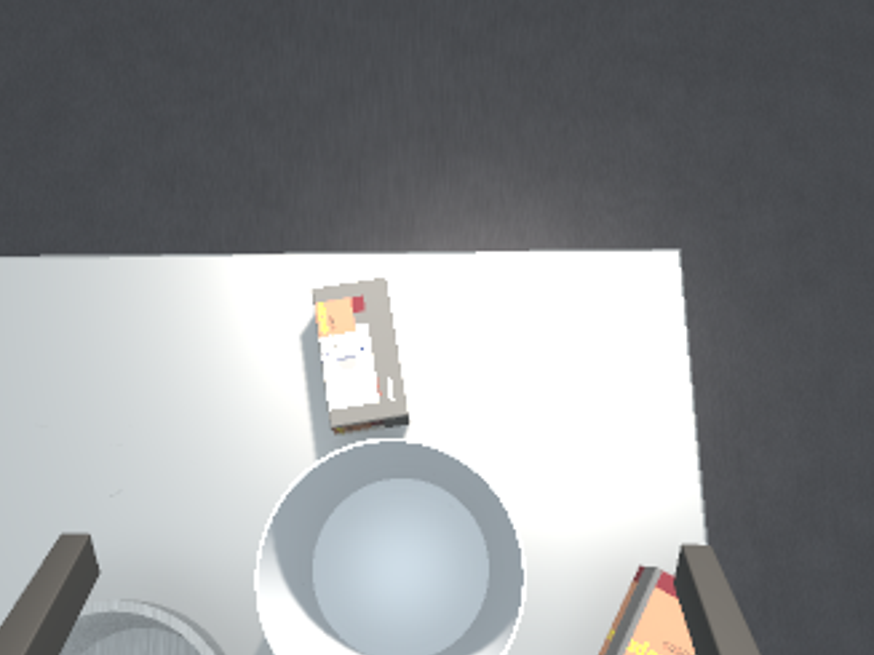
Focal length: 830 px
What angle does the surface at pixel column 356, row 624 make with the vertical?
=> 89°
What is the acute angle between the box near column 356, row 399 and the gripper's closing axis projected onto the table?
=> 80°
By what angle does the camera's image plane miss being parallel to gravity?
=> 75°
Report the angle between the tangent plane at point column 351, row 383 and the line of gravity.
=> 90°
